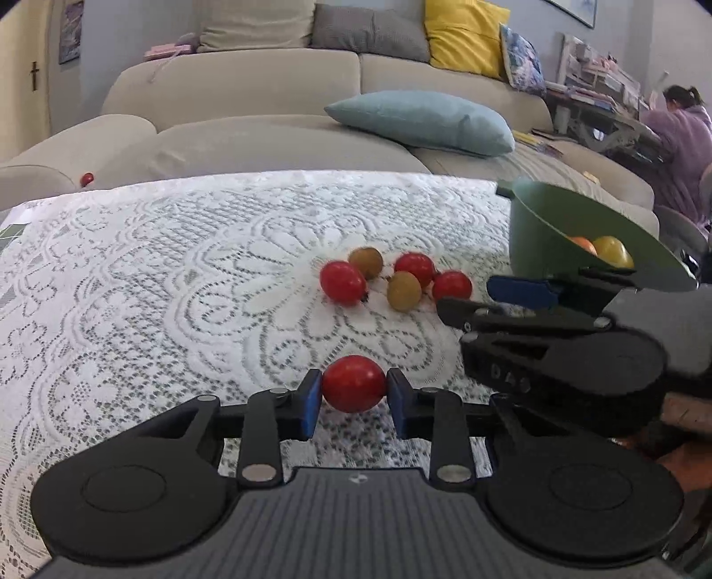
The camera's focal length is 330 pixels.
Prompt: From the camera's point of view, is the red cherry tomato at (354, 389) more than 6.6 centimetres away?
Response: Yes.

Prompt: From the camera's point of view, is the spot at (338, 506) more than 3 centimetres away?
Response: Yes.

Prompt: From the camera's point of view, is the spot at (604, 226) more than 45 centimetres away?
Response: No.

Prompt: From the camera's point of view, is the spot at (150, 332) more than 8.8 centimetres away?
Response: Yes.

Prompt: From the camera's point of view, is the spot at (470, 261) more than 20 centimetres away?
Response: Yes.

